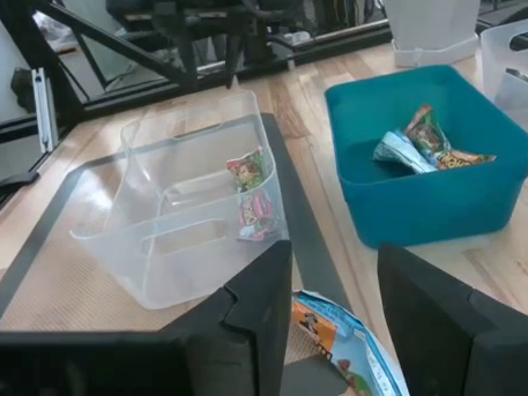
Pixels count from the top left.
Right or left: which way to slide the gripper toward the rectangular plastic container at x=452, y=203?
right
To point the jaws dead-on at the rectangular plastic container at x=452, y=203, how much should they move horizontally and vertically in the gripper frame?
right 0.089 m, down 0.040 m
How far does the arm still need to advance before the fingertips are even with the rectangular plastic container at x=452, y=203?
0.134 m
